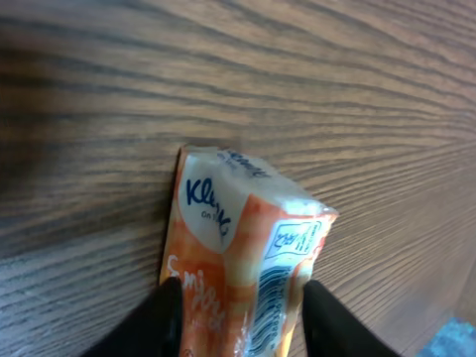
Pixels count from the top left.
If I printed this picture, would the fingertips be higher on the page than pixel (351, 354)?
yes
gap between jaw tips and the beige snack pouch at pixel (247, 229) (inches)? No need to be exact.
1 in
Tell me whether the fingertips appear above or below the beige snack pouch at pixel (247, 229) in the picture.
below
